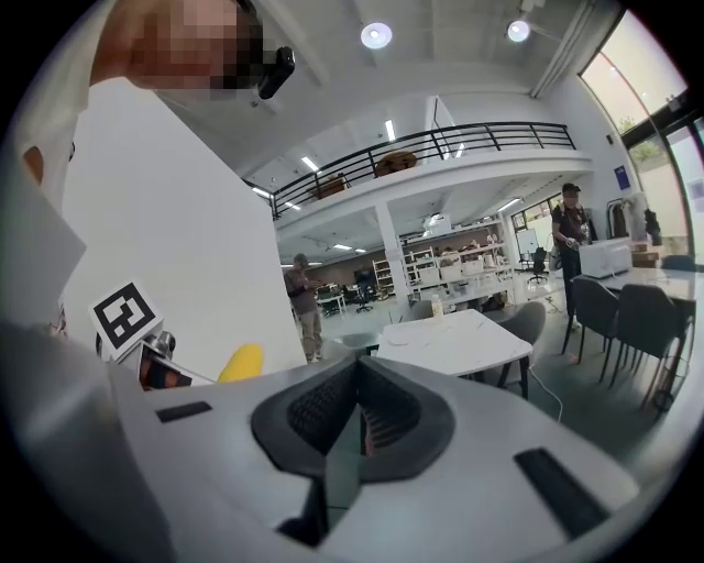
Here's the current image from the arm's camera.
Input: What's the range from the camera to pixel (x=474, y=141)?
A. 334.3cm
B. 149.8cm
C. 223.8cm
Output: C
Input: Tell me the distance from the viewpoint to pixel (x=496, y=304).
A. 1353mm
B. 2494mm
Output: B
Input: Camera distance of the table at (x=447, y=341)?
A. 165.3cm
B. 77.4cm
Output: B
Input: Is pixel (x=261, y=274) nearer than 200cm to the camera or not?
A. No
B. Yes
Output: B
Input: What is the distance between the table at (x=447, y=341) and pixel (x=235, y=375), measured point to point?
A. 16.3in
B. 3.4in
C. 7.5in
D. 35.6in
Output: D
